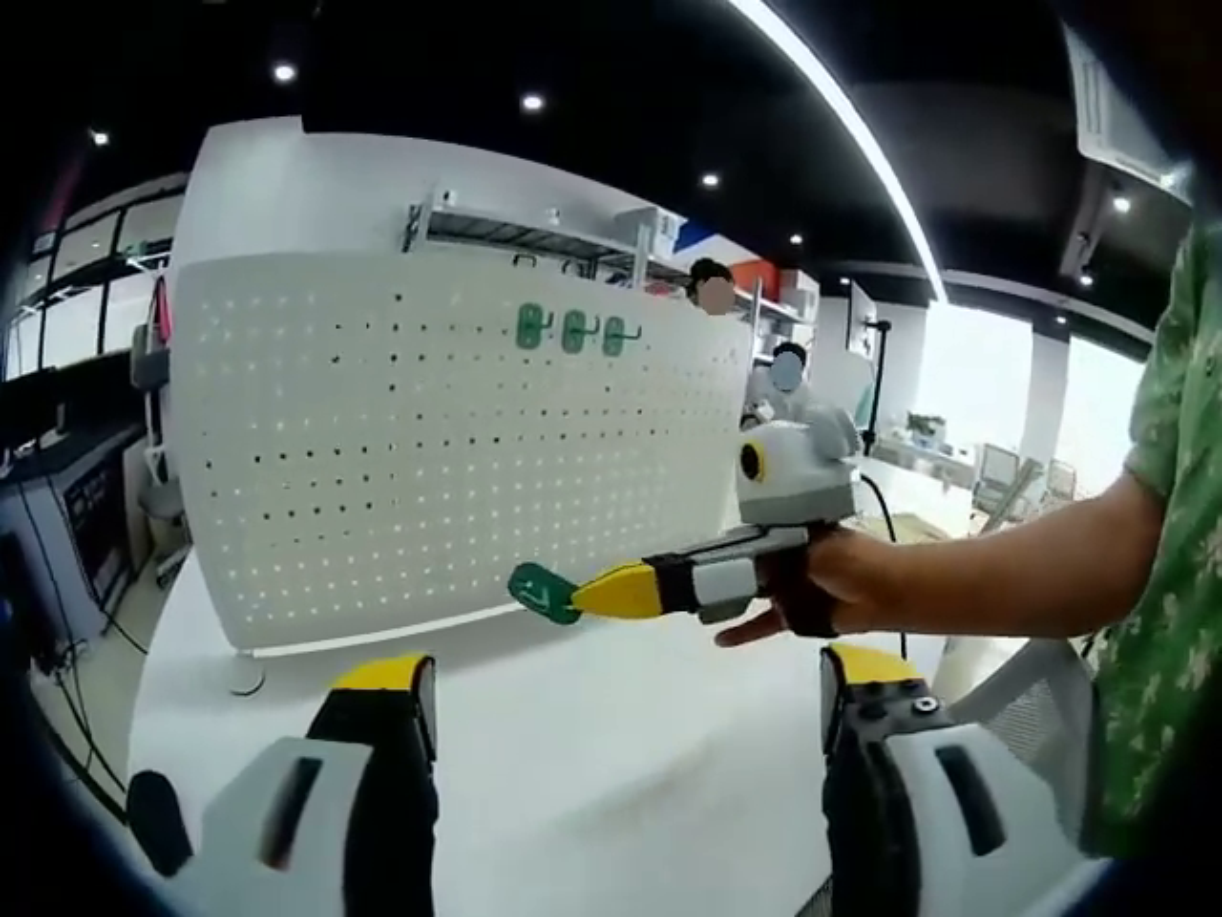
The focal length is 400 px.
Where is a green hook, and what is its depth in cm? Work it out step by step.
Position in the image: (543, 593)
Edge pixels: (512, 575), (580, 611)
Size in the image = √((580 - 512)² + (611 - 575)²) = 77 px
Real size ≈ 4.1 cm
Distance = focal length × real size / size in the image = 400 × 4.1 / 77 = 21.3 cm
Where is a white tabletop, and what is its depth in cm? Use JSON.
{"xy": [573, 736], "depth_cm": 28.2}
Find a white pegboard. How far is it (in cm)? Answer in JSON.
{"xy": [440, 430], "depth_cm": 33.8}
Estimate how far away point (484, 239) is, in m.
2.329
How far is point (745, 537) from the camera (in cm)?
24.7
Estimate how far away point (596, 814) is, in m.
0.208
